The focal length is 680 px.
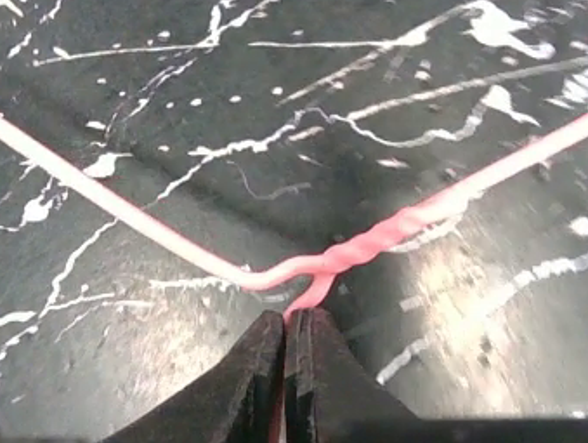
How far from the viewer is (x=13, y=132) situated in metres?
0.189

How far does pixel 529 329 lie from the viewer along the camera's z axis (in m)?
0.177

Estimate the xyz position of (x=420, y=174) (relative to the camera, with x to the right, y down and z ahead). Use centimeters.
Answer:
(3.3, -1.2, 17.8)

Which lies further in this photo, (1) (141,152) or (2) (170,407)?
(1) (141,152)

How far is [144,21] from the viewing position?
184 millimetres

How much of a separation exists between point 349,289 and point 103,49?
0.091m

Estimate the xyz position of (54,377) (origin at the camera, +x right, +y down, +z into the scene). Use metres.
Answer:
(-0.066, 0.043, 0.190)

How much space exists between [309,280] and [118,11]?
8.7 cm

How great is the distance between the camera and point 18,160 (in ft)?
0.619

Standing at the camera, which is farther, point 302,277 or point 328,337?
point 302,277

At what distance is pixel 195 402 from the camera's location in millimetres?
90

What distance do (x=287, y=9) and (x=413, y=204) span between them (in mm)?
61

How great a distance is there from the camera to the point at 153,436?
0.253 feet

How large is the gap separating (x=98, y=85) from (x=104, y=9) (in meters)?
0.020

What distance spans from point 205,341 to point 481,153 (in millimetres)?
89

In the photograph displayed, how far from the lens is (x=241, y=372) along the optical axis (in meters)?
0.103

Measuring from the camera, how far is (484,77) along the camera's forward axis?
0.577 ft

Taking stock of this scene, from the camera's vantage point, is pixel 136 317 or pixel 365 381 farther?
pixel 136 317

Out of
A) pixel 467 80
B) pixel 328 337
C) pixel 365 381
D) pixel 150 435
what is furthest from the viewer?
pixel 467 80

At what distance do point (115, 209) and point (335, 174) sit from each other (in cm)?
6.0

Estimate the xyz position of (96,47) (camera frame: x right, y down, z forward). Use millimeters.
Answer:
(-53, -46, 186)

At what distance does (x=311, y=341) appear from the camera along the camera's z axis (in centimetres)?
11.8

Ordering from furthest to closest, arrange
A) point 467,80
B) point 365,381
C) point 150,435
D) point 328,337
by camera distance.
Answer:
point 467,80 → point 328,337 → point 365,381 → point 150,435
